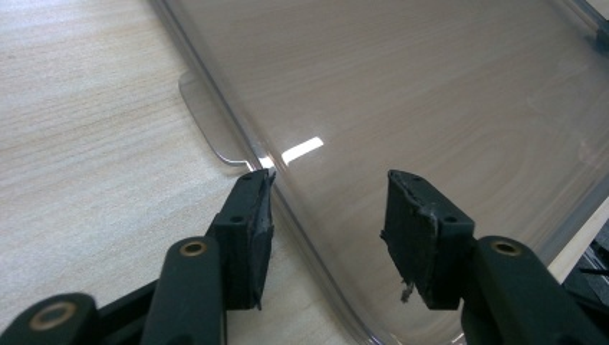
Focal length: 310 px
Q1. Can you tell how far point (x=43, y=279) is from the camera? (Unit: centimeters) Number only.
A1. 9

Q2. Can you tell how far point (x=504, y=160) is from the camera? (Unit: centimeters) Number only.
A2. 16

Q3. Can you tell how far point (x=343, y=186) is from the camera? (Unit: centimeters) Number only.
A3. 12

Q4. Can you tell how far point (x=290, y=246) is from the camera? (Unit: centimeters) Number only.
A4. 10

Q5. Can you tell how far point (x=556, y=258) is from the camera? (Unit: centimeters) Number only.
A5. 15

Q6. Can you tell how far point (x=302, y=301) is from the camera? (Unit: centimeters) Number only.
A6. 9

